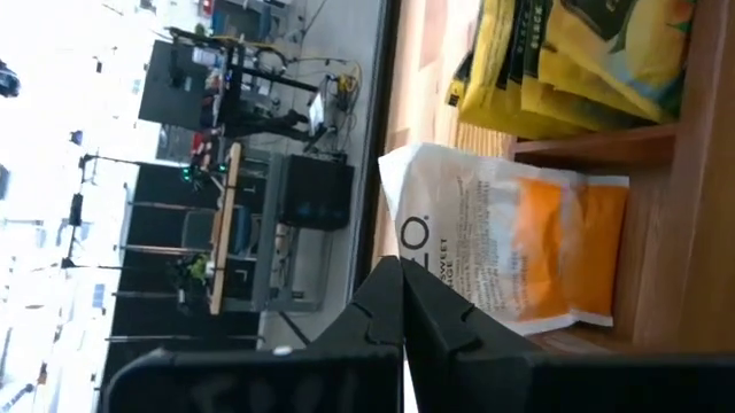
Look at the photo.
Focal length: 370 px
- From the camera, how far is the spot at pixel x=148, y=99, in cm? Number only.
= 270.9
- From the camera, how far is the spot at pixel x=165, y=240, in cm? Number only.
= 364.2
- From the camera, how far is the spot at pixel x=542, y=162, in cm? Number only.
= 17.3
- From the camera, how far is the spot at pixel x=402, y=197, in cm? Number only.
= 11.8
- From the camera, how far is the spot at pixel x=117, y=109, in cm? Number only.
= 351.6
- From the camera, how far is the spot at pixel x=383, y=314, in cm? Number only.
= 7.1
